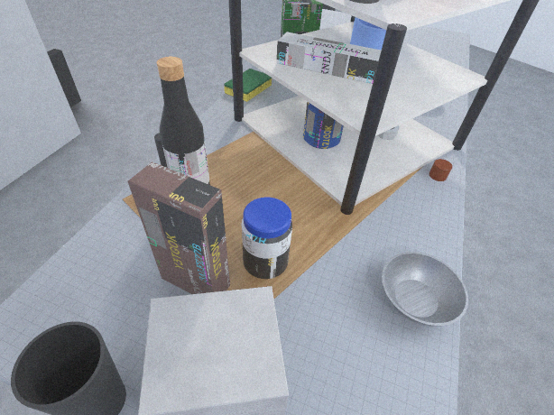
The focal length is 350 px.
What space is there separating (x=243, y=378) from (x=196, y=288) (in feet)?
0.538

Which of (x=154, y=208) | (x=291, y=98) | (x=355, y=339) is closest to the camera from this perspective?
(x=154, y=208)

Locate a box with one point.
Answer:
(327, 57)

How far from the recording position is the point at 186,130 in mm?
465

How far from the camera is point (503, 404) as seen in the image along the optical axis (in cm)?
107.0

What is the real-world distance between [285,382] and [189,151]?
32.1cm

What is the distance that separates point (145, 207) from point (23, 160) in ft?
5.550

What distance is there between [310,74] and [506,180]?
1.660 meters

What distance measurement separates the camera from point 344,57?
574 millimetres

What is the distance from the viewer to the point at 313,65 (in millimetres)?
602

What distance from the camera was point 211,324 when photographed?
13.21 inches

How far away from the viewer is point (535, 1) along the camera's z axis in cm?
52.2

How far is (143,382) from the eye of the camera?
0.297 metres

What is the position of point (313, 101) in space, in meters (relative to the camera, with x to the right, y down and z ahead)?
(0.056, -0.164, 0.539)

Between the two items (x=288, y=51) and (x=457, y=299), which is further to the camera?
(x=288, y=51)

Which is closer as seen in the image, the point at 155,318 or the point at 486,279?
the point at 155,318

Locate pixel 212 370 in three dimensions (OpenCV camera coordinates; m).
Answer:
(-0.057, 0.143, 0.306)

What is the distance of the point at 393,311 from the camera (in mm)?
462

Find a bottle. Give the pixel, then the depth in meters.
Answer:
(180, 124), 0.459 meters

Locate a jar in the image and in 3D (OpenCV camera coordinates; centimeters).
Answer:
(266, 237), at (-1.3, 3.6, 41.8)
